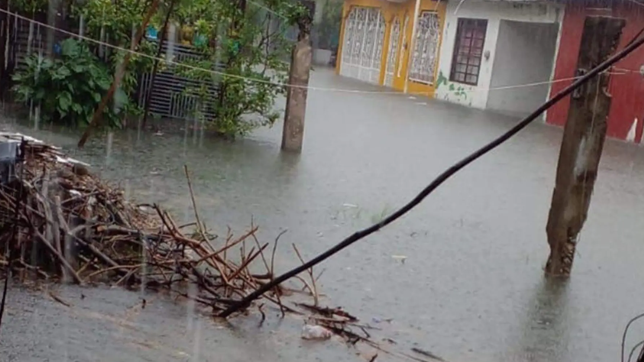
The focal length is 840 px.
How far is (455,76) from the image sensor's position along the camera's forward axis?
24234mm

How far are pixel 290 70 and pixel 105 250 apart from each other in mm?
6499

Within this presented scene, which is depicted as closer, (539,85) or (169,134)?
(169,134)

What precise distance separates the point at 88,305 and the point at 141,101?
8.11m

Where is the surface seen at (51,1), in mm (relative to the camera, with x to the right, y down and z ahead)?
(-3979, -2647, 12339)

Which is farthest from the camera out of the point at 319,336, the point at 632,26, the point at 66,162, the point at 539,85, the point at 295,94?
the point at 539,85

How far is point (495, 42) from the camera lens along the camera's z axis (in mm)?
22437

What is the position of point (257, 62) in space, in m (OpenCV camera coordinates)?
(-0.90, -1.65, 11.67)

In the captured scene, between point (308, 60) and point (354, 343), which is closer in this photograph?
point (354, 343)

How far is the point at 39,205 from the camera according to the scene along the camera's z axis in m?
5.16

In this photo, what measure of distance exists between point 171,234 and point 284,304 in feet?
2.76

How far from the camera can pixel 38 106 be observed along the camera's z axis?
11361 mm

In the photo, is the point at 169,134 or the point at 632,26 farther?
the point at 632,26

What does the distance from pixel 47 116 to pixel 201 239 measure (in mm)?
6221

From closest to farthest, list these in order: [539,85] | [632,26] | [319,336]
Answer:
[319,336], [632,26], [539,85]

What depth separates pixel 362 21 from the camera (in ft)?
84.6

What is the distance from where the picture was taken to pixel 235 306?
4767 millimetres

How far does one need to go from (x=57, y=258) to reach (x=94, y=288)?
29 centimetres

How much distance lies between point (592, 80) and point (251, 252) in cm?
285

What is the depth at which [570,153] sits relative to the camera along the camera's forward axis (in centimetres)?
643

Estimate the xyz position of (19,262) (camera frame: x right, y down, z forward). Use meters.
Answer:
(-1.82, 0.49, 5.06)

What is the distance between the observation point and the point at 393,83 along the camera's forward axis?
2567 centimetres

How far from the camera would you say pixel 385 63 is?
25696mm
